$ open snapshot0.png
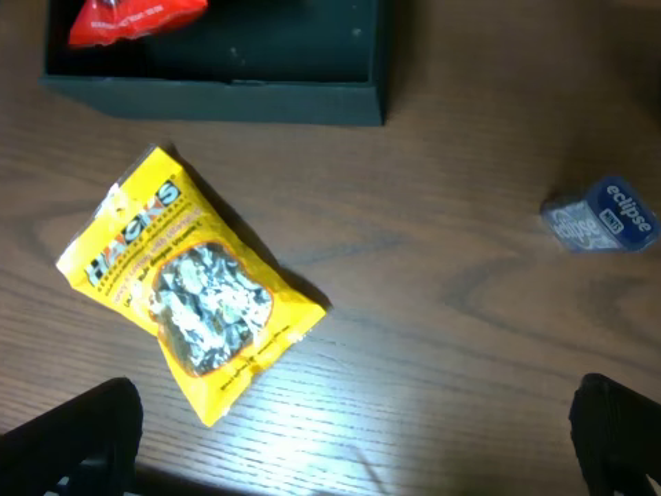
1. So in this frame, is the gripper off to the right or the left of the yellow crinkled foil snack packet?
right
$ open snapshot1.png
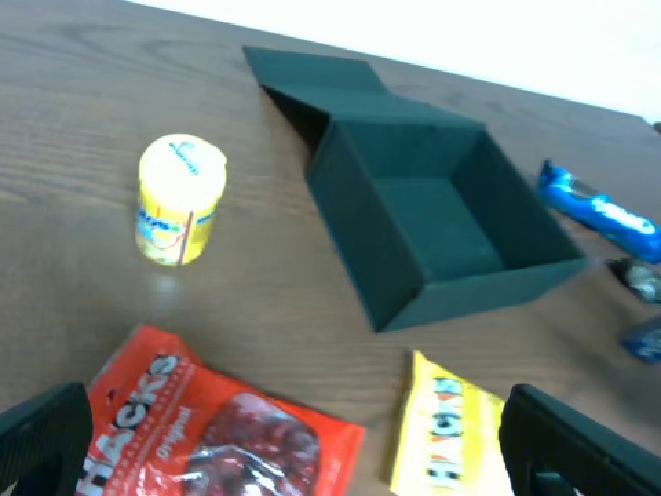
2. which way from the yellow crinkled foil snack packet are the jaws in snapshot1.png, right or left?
left
